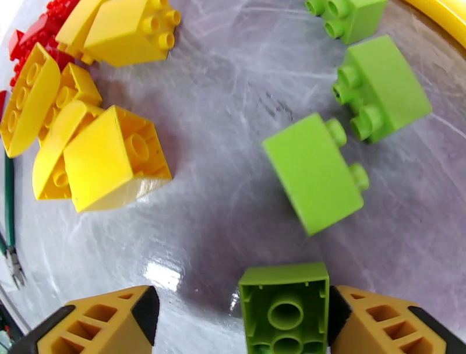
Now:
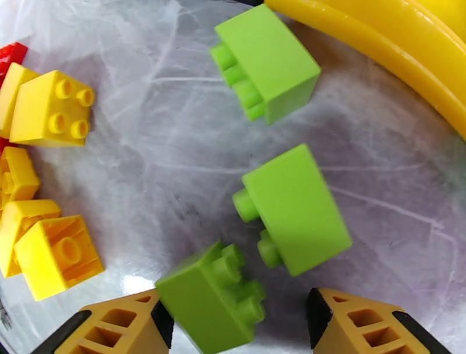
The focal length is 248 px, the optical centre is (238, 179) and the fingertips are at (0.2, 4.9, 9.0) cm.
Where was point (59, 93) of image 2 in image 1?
[154, 2]
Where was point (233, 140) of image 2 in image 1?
[319, 53]
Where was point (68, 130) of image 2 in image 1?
[157, 37]
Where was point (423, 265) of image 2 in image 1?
out of view
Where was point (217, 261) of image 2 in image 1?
[330, 121]
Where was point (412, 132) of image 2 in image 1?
[450, 69]
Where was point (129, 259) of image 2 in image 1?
[206, 162]
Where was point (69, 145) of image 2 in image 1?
[148, 58]
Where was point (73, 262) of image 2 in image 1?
[142, 158]
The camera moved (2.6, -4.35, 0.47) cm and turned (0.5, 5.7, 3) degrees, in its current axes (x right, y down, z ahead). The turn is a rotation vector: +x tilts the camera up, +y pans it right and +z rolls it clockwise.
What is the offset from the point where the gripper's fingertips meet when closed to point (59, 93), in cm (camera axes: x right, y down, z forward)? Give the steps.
Same point in image 1: (154, 2)
Lens distortion: too large to triangulate
Depth ≈ 8.0 cm
Right of the camera ≈ -7.9 cm
Down from the camera ≈ -3.8 cm
Offset = (right, down, depth) - fingertips = (-7.9, -3.8, 8.0) - (0.2, 4.9, 9.0) = (-8.1, -8.7, -1.0) cm
Between the fingers? no
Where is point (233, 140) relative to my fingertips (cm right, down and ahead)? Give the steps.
Same point in image 1: (319, 53)
Lens distortion: too large to triangulate
Depth ≈ 9.7 cm
Right of the camera = (x - centre x) * depth / focal length = (233 - 238) * 9.7 / 248 = -0.2 cm
Down from the camera = (y - centre y) * depth / focal length = (140 - 179) * 9.7 / 248 = -1.5 cm
Offset = (right, down, depth) - fingertips = (-0.2, -1.5, 9.7) - (0.2, 4.9, 9.0) = (-0.4, -6.4, 0.7) cm
Between the fingers? no
